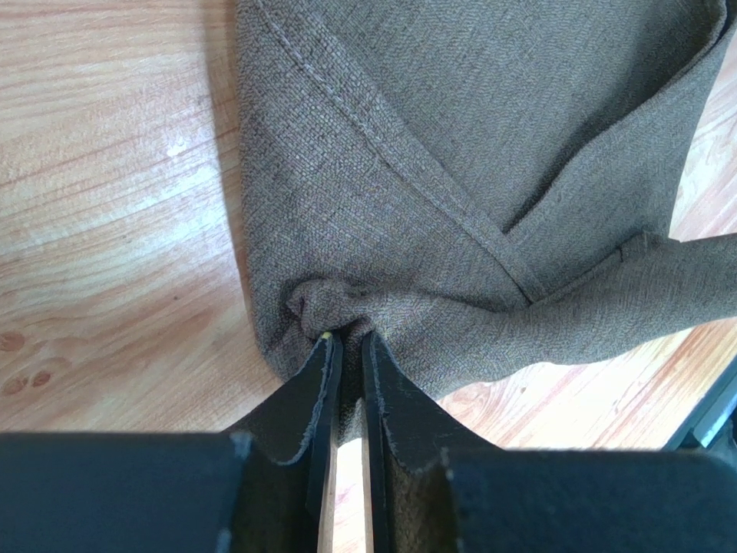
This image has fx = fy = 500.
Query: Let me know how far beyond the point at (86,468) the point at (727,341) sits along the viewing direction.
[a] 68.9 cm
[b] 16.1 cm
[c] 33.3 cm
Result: c
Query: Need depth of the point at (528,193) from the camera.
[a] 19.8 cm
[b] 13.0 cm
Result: a
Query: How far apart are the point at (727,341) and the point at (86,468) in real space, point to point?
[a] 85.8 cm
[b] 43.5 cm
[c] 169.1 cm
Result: b
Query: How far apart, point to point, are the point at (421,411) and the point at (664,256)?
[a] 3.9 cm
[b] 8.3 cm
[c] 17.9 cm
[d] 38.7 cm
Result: c
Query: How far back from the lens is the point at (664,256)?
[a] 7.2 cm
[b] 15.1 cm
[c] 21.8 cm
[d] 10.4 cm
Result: c
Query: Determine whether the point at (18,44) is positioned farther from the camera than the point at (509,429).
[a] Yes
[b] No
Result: b
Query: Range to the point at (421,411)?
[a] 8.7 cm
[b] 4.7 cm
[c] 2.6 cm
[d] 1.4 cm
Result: a
